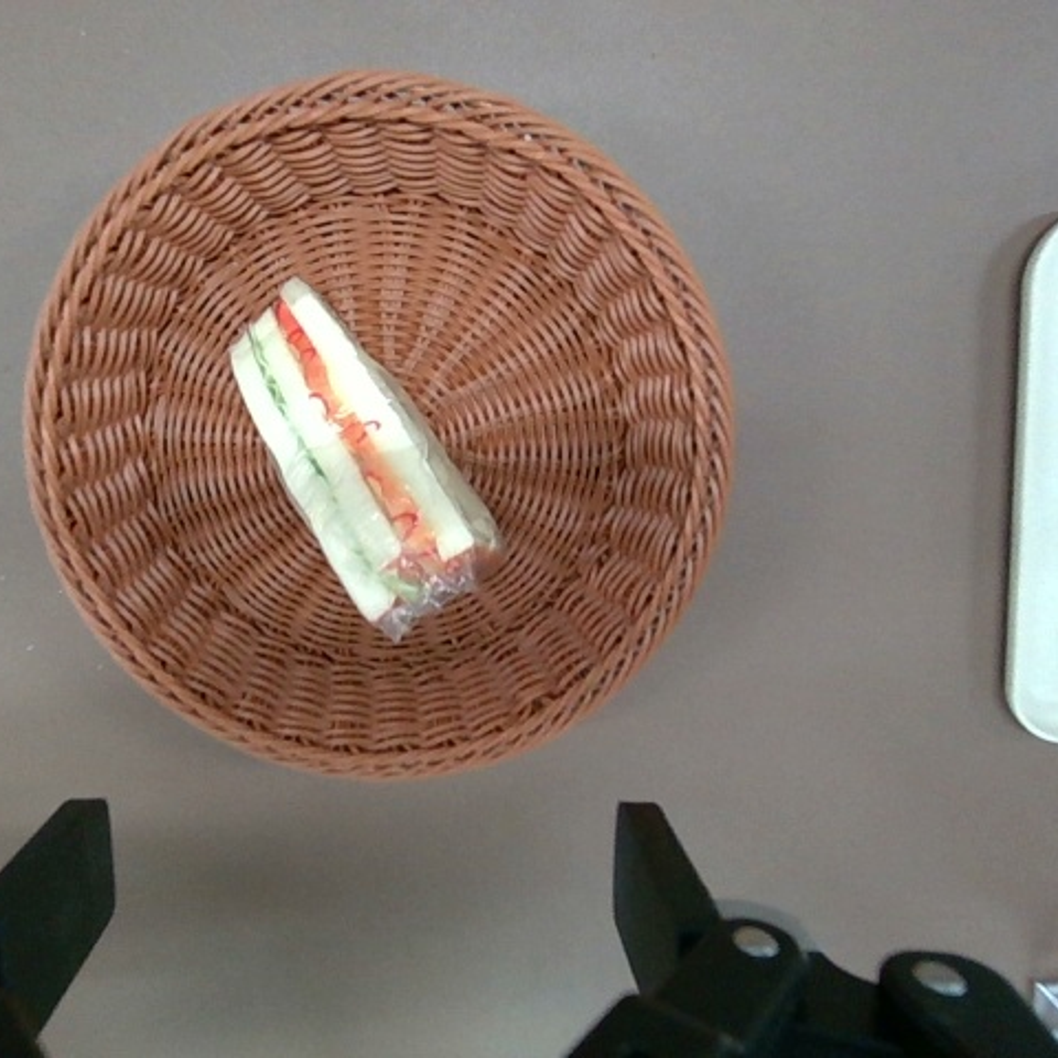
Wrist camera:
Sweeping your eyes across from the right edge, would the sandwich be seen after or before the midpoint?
after

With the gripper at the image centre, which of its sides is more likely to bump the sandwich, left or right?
left

